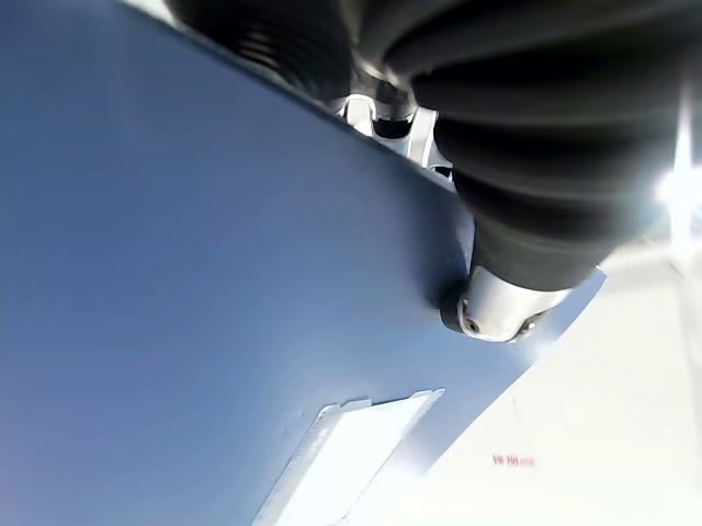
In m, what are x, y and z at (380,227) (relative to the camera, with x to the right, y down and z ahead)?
(0.006, -0.015, 0.093)

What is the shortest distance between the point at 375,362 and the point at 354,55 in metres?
0.104

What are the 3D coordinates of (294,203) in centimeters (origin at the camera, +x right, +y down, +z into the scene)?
(-1.5, -1.8, 7.7)

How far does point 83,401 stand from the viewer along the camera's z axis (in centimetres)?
8.3

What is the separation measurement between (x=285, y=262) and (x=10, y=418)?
0.221 ft

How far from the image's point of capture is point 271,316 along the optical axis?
9.6 cm

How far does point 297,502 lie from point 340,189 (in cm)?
16.5

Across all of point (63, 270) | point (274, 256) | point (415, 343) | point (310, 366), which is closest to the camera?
point (63, 270)

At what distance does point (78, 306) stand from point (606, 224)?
101 mm

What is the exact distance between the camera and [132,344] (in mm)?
80

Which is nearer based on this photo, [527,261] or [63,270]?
[63,270]

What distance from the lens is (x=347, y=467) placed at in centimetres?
18.9

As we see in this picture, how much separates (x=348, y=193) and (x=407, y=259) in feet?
0.112

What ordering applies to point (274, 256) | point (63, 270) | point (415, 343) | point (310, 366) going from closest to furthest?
point (63, 270) → point (274, 256) → point (310, 366) → point (415, 343)

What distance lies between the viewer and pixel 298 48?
0.070 meters

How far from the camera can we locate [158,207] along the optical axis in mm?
64

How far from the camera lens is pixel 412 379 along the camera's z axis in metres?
0.166

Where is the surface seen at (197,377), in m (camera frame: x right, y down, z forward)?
(-0.045, 0.026, 0.096)

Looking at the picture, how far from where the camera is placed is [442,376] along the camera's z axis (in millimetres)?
176

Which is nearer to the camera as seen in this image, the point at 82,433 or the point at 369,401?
the point at 82,433

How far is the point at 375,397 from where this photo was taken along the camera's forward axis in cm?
15.9

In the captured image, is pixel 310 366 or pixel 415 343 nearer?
pixel 310 366

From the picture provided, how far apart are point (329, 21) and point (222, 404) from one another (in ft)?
0.342
